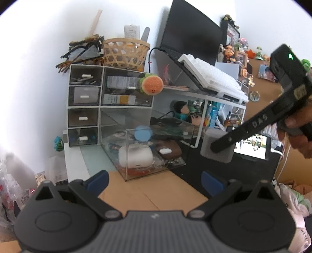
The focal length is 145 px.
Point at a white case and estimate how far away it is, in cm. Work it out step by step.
Location: (135, 156)
Edge pixels: (118, 157), (153, 154)
Span in pixels = sqrt((153 - 118)^2 + (157 - 154)^2) = 35 px
Physical span: about 5.8 cm
Depth = focal length * physical span / span in pixels = 145 * 5.8 / 35 = 24.0 cm
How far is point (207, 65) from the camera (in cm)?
39.6
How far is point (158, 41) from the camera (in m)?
0.450
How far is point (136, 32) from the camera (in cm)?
32.8
